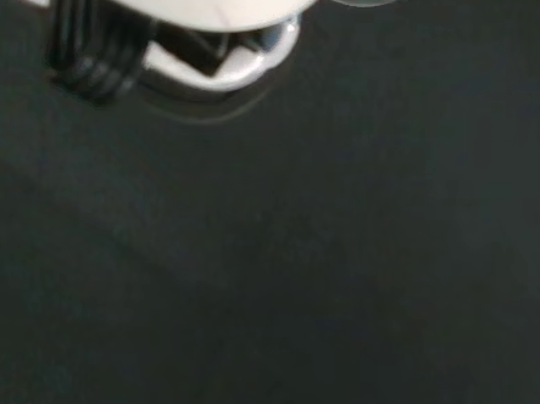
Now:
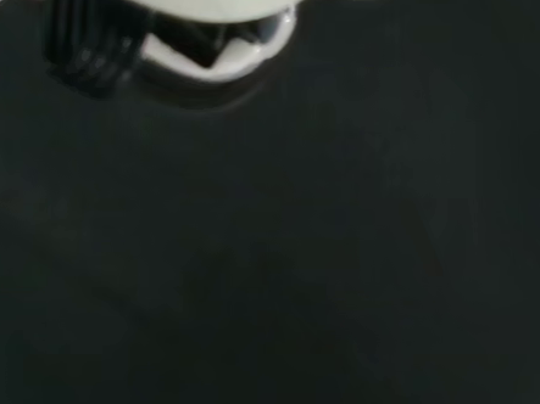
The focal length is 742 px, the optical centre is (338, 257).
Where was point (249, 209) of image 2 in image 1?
[291, 180]
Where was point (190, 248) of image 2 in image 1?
[231, 219]
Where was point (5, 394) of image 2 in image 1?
[41, 364]
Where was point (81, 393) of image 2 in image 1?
[119, 365]
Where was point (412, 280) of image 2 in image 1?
[463, 258]
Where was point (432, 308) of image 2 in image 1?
[484, 288]
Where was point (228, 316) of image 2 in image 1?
[271, 291]
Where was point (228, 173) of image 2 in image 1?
[269, 142]
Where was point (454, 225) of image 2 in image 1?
[506, 202]
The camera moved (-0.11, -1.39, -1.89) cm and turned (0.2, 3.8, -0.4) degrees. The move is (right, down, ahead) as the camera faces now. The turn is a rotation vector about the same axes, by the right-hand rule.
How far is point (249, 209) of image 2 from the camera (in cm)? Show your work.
Match in image 1: (291, 180)
Lens distortion: small
Corrected for the turn = (291, 180) rotated by (-0.2, -3.8, 0.4) degrees = (242, 182)
Disparity in y = 182 - 209 = -27 px
Pixels from centre = 182 - 257 = -75 px
Depth = (focal length · move down - pixels from centre · move ahead) / disparity = (742 · (-1.39) - (-75) · (-1.89)) / (-27) = (-1031.38 - 141.75) / (-27) = -1173.13 / (-27) = 43.4 cm
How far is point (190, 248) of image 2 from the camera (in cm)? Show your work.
Match in image 1: (231, 219)
Lens distortion: small
Corrected for the turn = (231, 219) rotated by (-0.2, -3.8, 0.4) degrees = (180, 220)
Disparity in y = 220 - 248 = -28 px
Pixels from centre = 220 - 257 = -37 px
Depth = (focal length · move down - pixels from centre · move ahead) / disparity = (742 · (-1.39) - (-37) · (-1.89)) / (-28) = (-1031.38 - 69.93) / (-28) = -1101.31 / (-28) = 39.3 cm
